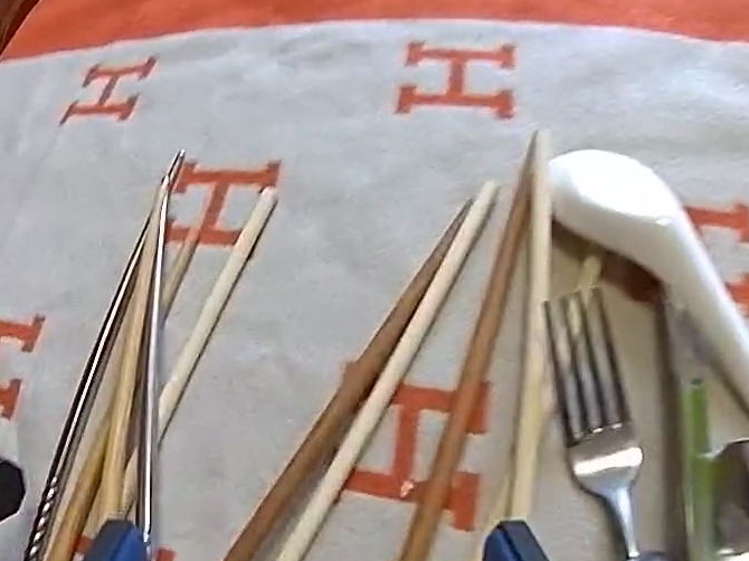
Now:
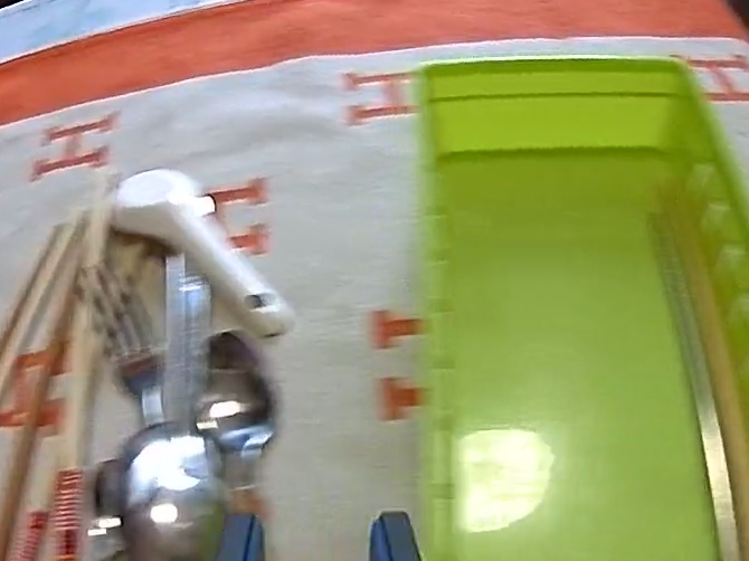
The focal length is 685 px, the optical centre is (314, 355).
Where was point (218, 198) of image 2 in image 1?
[697, 217]
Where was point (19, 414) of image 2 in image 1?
[403, 481]
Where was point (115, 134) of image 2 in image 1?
[520, 77]
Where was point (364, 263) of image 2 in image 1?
out of view
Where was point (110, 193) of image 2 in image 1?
[539, 167]
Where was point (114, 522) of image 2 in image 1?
out of view
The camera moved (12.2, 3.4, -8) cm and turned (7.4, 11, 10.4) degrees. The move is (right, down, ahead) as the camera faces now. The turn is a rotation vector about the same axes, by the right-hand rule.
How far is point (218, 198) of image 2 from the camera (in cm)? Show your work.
Match in image 1: (697, 217)
Lens distortion: too large to triangulate
Estimated depth ≈ 30.5 cm
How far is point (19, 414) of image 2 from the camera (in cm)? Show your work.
Match in image 1: (403, 481)
Lens distortion: too large to triangulate
Estimated depth ≈ 27.0 cm
